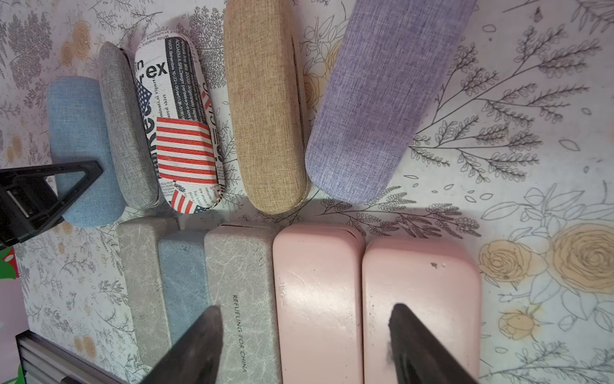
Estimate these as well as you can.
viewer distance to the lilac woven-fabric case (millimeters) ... 146
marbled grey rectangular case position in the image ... (242, 270)
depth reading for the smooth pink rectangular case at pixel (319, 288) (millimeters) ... 189
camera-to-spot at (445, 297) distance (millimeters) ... 154
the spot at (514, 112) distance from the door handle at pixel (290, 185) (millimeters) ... Not in view
